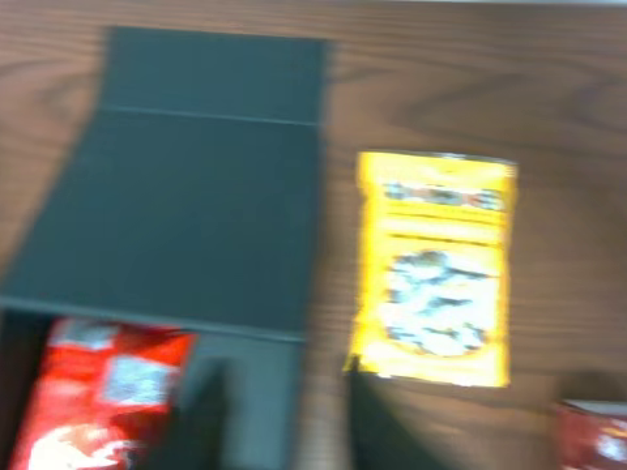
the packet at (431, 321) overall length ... 0.178 meters
